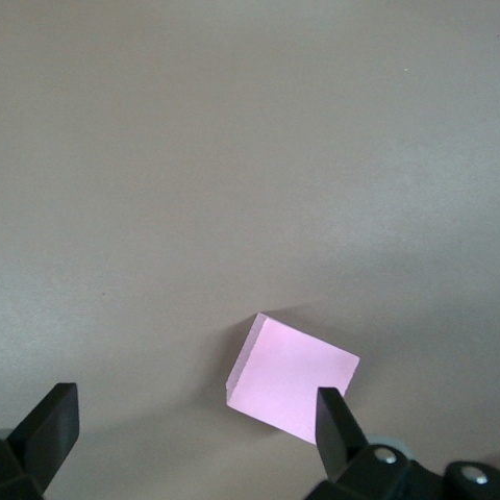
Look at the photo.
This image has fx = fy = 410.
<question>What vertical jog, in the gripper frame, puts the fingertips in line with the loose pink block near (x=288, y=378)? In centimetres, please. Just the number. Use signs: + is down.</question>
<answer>2.1</answer>
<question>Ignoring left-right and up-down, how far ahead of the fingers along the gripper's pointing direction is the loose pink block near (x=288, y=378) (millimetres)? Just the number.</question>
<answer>81</answer>
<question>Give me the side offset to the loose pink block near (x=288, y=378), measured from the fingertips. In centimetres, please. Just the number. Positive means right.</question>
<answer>5.0</answer>
